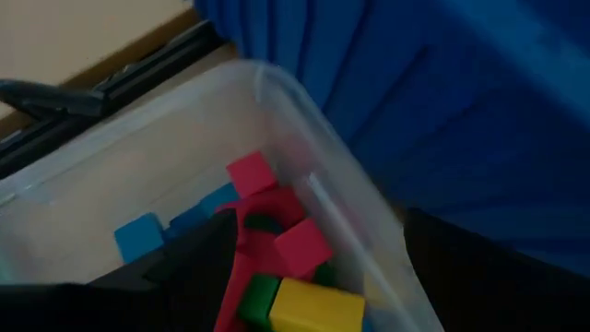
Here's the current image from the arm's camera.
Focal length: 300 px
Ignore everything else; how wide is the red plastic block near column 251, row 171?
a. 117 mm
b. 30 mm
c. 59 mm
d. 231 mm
b.
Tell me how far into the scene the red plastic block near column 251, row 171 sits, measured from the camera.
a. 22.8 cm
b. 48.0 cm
a.
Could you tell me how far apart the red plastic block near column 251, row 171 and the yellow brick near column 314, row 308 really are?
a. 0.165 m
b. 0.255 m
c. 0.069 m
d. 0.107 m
d.
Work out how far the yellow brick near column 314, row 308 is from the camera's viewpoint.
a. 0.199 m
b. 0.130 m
a.
